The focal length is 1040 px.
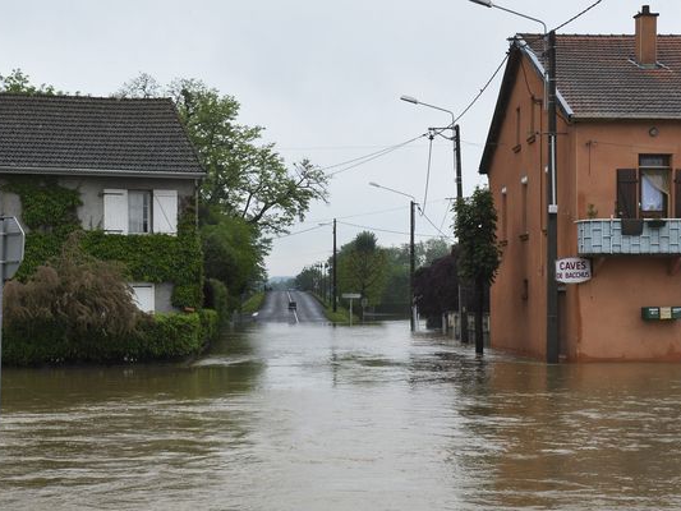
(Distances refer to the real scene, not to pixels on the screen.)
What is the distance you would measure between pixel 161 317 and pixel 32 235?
6660 mm

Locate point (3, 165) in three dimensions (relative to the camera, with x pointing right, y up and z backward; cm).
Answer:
(-1026, 274, -3162)

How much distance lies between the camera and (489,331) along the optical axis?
127ft

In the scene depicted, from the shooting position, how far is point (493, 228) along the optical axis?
32.7 m

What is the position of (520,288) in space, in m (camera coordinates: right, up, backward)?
(5.79, -1.05, -33.27)

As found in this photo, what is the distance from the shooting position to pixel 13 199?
3198 centimetres

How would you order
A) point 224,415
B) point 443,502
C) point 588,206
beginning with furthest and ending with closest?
point 588,206 > point 224,415 > point 443,502

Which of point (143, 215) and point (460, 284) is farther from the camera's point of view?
point (460, 284)

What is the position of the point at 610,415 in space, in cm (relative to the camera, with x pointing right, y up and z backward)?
(394, -234, -1513)

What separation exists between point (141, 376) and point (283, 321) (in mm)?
55483

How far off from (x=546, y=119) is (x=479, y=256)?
479 centimetres

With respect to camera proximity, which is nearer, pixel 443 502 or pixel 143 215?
pixel 443 502

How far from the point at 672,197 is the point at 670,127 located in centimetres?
192

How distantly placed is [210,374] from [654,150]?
530 inches

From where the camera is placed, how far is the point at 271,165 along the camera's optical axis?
224 ft

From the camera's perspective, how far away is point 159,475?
10012 millimetres

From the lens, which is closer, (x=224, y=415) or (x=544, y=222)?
(x=224, y=415)

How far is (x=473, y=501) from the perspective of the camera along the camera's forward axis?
8743mm

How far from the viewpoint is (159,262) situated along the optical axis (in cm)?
3263

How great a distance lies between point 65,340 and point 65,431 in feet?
43.6

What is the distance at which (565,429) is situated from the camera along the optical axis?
44.3ft

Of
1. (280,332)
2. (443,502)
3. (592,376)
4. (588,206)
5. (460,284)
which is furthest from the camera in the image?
(280,332)

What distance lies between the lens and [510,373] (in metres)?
23.6
